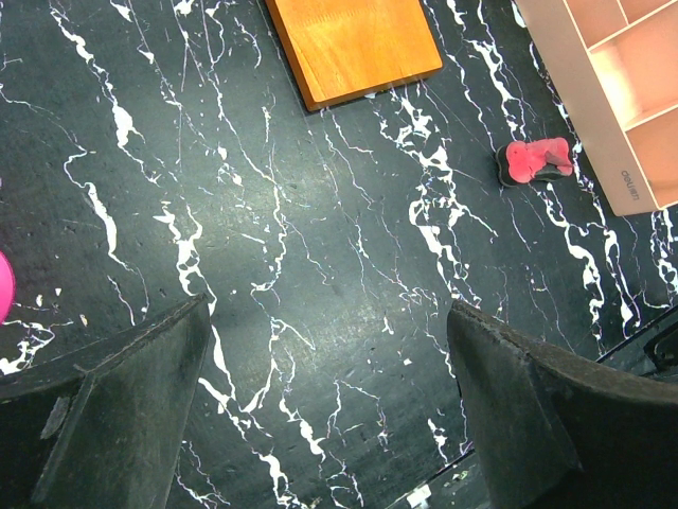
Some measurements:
the surface at <317, 119> camera range - 12.8 inches.
farther item, the surface at <287, 431> vs the surface at <516, 110> - The surface at <516, 110>.
the surface at <129, 71> distance from viewpoint - 11.2 inches.
the surface at <127, 406> distance to camera - 3.5 inches.
the surface at <91, 327> distance from lens - 10.6 inches.
the surface at <465, 314> depth value - 5.0 inches.
the surface at <317, 119> ↔ the surface at <287, 431> distance - 9.4 inches.
est. distance the surface at <91, 327> to the surface at <127, 406> - 8.4 inches.
